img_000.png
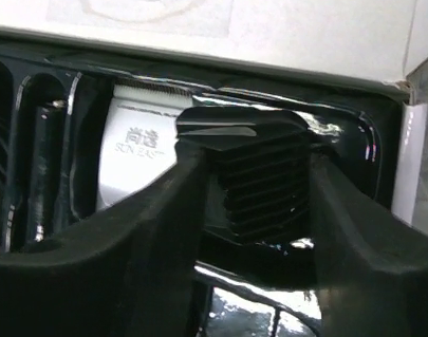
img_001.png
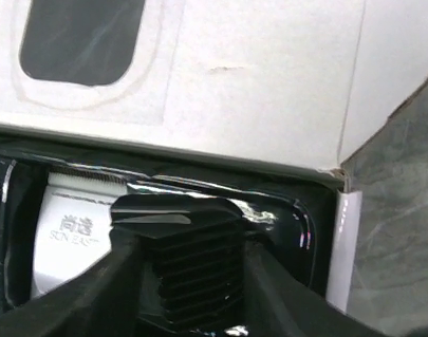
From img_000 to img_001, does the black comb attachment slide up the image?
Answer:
no
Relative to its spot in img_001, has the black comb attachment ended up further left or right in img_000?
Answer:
right
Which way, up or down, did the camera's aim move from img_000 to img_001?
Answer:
up
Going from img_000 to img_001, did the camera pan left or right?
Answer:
right
